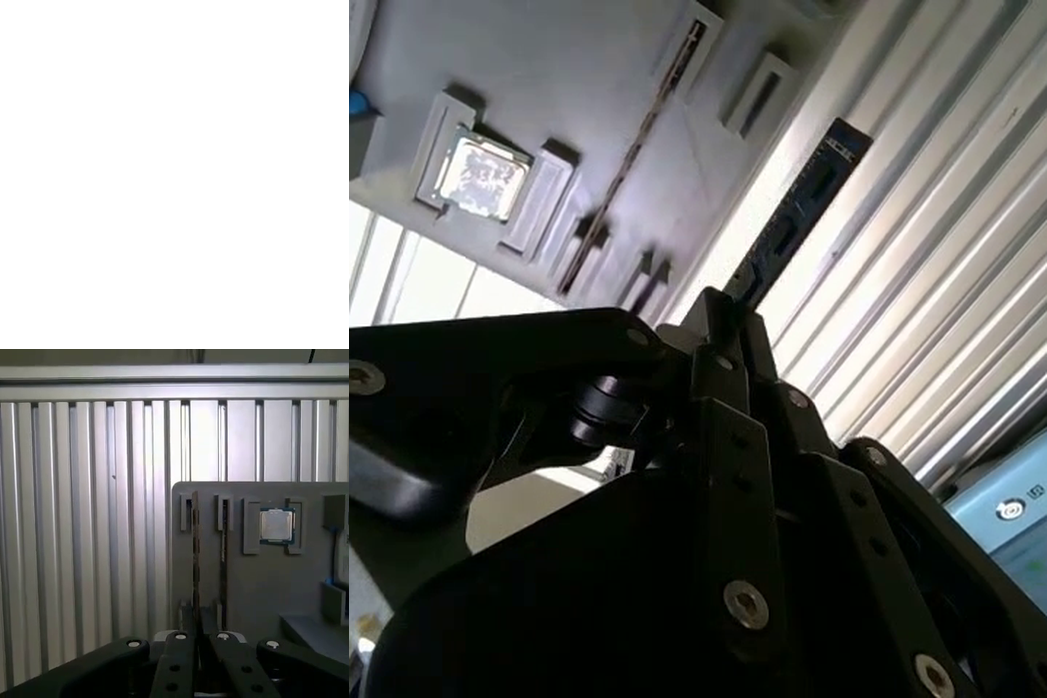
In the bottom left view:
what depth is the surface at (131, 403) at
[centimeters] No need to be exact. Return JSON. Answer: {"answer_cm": 30}
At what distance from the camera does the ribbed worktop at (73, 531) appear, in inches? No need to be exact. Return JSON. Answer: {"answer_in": 12}
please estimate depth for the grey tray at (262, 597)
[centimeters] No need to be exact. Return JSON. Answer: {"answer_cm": 31}
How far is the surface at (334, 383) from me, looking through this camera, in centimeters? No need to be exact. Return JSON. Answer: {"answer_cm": 30}
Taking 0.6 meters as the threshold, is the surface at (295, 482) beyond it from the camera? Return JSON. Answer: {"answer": false}
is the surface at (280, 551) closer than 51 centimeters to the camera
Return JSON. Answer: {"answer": true}
